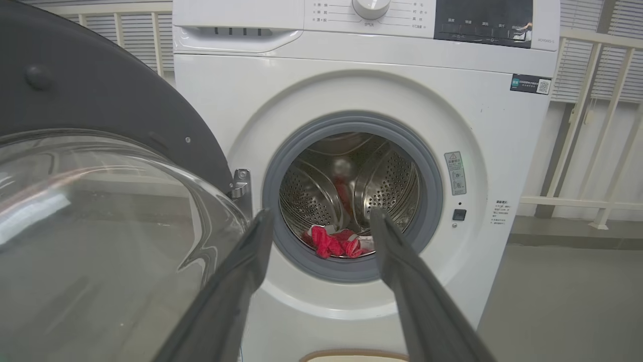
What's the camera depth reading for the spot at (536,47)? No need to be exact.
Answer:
Roughly 35 cm from the viewpoint.
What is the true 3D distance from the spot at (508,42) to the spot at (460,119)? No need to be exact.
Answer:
Roughly 13 cm in a straight line.
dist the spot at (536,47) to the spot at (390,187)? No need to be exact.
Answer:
I get 51 cm.
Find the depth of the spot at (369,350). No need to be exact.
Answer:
55 cm, roughly.
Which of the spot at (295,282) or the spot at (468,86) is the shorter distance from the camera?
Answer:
The spot at (468,86), I think.
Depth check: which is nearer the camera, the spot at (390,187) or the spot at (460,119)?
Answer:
Going with the spot at (460,119).
